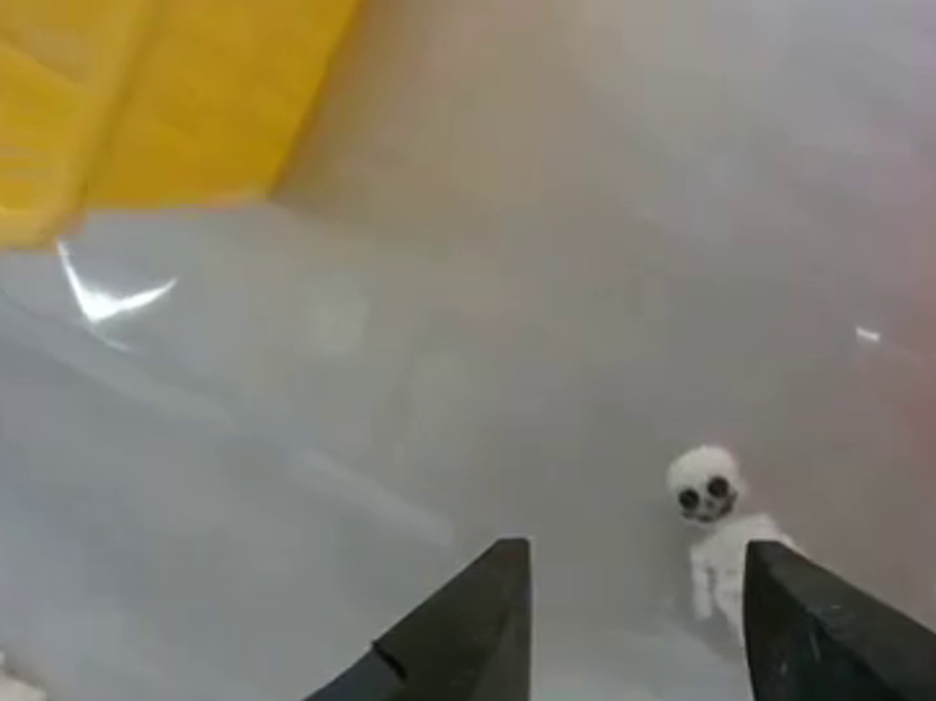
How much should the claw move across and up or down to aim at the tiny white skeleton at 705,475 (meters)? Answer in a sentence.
In the plane normal to the approach direction, the tool must move to align with the tiny white skeleton at 705,475 by 0.010 m to the right and 0.002 m up.
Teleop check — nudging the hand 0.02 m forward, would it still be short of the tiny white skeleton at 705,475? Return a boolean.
True
